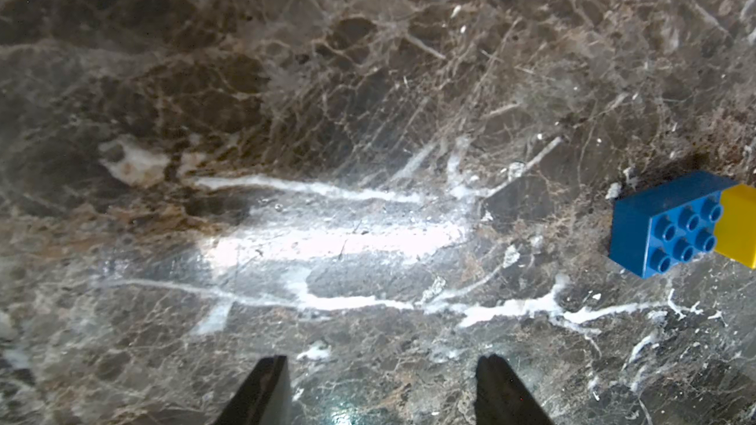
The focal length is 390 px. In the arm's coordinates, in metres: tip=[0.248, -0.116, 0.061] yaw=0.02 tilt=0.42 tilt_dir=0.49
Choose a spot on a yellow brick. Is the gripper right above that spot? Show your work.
Yellow brick: at (753, 220)
Spot straight below the gripper: (326, 261)
Offset right in the image: about 0.193 m
Offset up in the image: about -0.004 m
Image right, in the arm's axes = (cos(yaw), sin(yaw)) = (cos(0.02), sin(0.02)) = (1.000, 0.020)
Image up, in the arm's axes = (-sin(yaw), cos(yaw)) = (-0.020, 1.000)
Move = offset right * image right + offset up * image up = 0.193 * (1.000, 0.020) + (-0.004) * (-0.020, 1.000) = (0.193, 0.000) m
Goal = tip + move = (0.248, -0.116) + (0.193, 0.000) = (0.441, -0.116) m
Length of the move = sqrt(0.193^2 + 0.000^2) = 0.193 m
Lined up (within 0.02 m)? 0.193 >= 0.02, so no
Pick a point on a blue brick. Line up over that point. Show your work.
Blue brick: at (665, 218)
Spot straight below the gripper: (326, 261)
Offset right in the image: about 0.155 m
Offset up in the image: about -0.002 m
Image right, in the arm's axes = (cos(yaw), sin(yaw)) = (cos(0.02), sin(0.02)) = (1.000, 0.020)
Image up, in the arm's axes = (-sin(yaw), cos(yaw)) = (-0.020, 1.000)
Move = offset right * image right + offset up * image up = 0.155 * (1.000, 0.020) + (-0.002) * (-0.020, 1.000) = (0.155, 0.001) m
Goal = tip + move = (0.248, -0.116) + (0.155, 0.001) = (0.403, -0.115) m
Length of the move = sqrt(0.155^2 + 0.001^2) = 0.155 m
Lined up before moving (within 0.02 m)? 0.155 >= 0.02, so no
